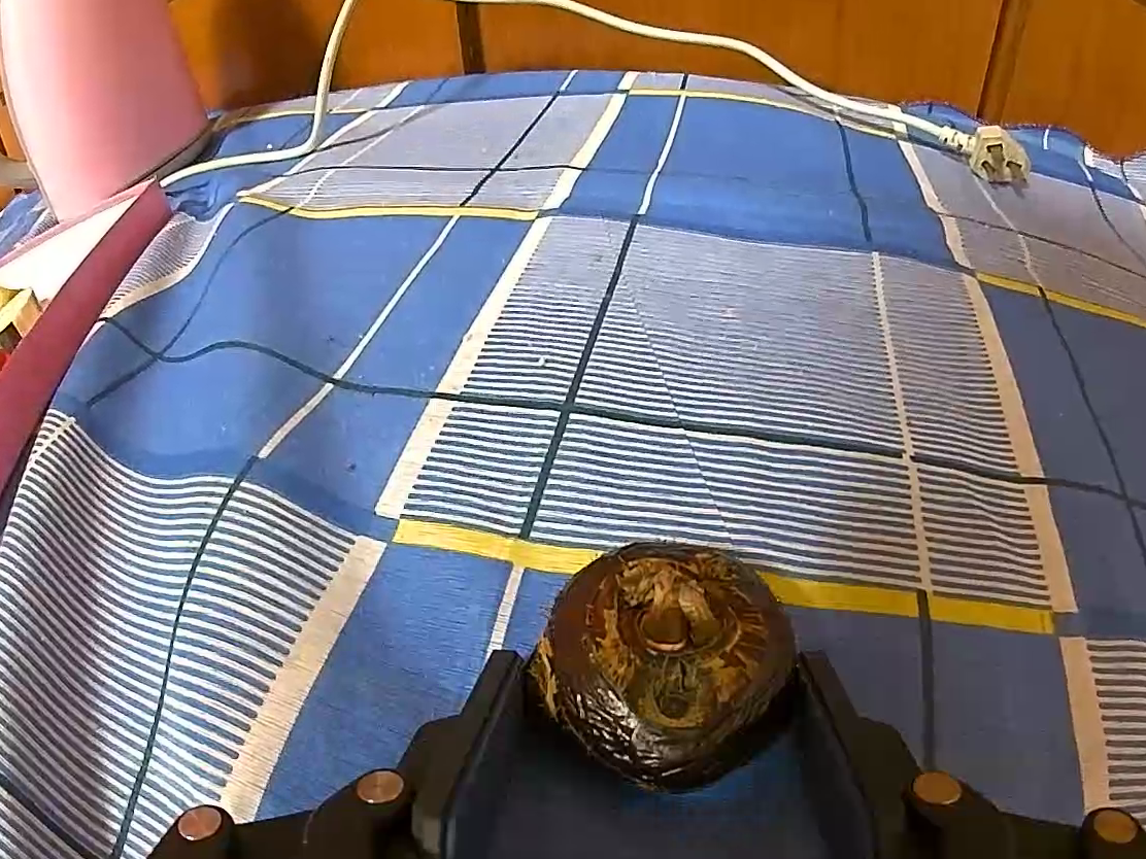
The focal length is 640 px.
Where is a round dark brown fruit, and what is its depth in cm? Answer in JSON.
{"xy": [667, 653], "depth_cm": 10.1}
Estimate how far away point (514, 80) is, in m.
0.350
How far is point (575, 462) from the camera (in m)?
0.160
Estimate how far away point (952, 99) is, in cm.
35.2
